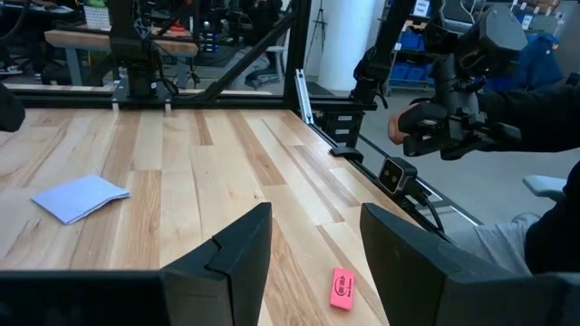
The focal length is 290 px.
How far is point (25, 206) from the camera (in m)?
0.329
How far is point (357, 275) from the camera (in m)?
0.297
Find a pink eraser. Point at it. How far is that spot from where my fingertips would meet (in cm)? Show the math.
Where the fingertips would meet: at (319, 217), depth ≈ 11.0 cm
Pink eraser: at (343, 279), depth ≈ 28.1 cm
Ahead = object depth − fingertip depth = 28.1 − 11.0 = 17.1 cm
Right of the fingertips ≈ 3.9 cm
Down from the fingertips ≈ 9.0 cm
Straight-line distance = √(ahead² + right² + down²) = √(17.1² + 3.9² + 9.0²) = 19.7 cm
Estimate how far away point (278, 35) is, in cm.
70.7
